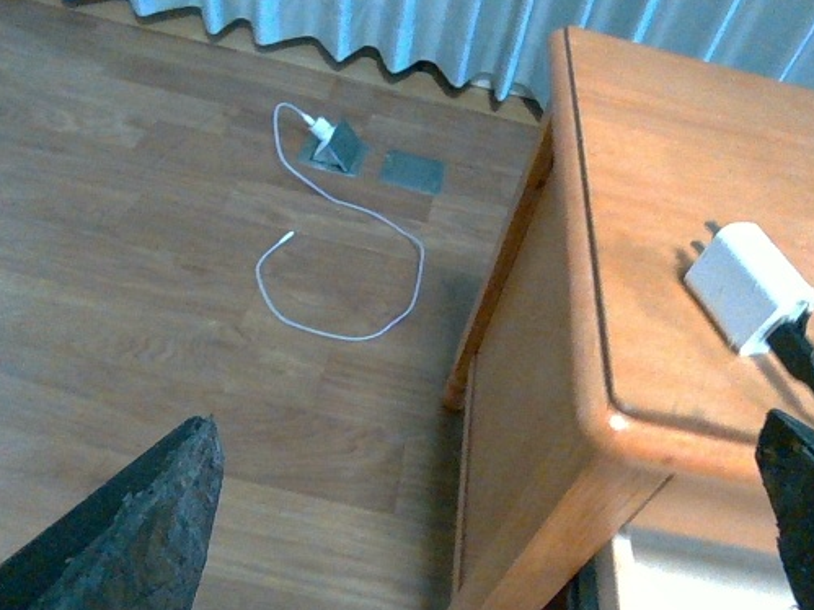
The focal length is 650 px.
### Need depth of the charger near 744,281 from the camera. I need it in m.
about 0.277 meters

### How wide is the charger near 744,281 where the fingers would close on it? I need it in m.
about 0.040 meters

